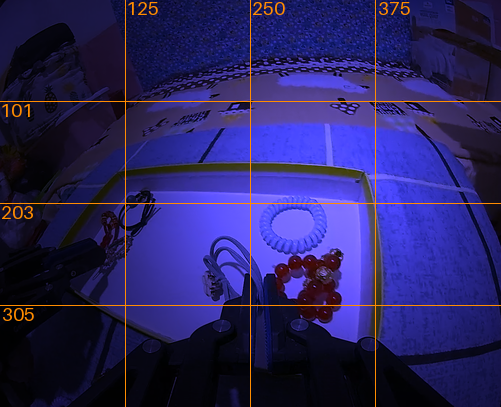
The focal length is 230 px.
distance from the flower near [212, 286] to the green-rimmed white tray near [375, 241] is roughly 4.3 inches
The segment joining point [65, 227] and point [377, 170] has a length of 16.2 inches.
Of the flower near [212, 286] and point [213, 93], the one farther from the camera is point [213, 93].
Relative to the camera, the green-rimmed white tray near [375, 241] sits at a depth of 4.7 inches.
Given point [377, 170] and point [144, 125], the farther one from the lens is point [144, 125].
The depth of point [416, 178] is 7.4 inches.
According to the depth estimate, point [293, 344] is 2.6 inches from the camera.
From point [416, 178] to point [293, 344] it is 8.4 inches.
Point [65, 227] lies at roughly 9.8 inches from the camera.
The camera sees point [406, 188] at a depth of 7.1 inches.
